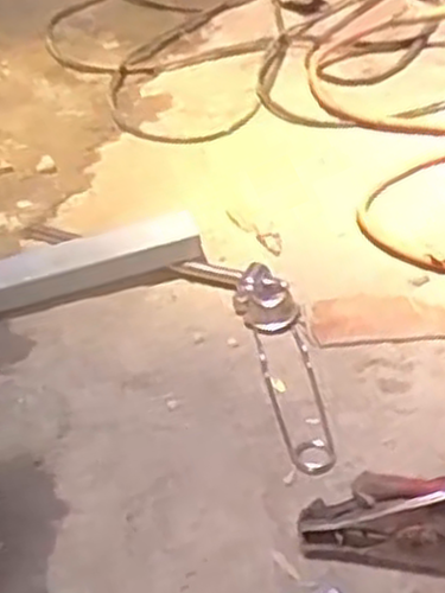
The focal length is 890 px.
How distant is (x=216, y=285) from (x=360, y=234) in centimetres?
13.4

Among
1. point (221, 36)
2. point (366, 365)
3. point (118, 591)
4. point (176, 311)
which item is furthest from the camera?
point (221, 36)

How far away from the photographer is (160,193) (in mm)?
839

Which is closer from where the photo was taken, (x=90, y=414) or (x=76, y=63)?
(x=90, y=414)

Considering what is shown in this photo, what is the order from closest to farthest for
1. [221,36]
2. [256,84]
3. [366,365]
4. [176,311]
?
[366,365]
[176,311]
[256,84]
[221,36]

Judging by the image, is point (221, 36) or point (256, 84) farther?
point (221, 36)

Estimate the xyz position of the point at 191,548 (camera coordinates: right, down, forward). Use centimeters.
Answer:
(-1.9, 15.5, 53.3)

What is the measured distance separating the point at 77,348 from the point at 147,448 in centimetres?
12.3

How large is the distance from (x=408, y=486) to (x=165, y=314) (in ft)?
0.916

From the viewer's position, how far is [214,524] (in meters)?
0.549

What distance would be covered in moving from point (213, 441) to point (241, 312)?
134mm

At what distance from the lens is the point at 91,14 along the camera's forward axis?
1.137 meters

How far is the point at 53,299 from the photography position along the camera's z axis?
717mm

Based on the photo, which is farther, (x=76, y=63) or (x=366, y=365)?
(x=76, y=63)

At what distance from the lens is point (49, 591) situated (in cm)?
51.8

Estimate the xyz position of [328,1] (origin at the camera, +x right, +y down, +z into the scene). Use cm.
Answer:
(12.5, -34.2, 111.7)

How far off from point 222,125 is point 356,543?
534mm

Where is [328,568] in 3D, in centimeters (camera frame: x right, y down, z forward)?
(6.3, 16.2, 51.4)

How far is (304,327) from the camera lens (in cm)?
68.7

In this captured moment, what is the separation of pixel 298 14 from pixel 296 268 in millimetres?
473

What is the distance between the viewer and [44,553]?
1.777ft

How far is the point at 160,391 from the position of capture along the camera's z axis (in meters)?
0.650

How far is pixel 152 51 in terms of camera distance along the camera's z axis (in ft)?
3.462
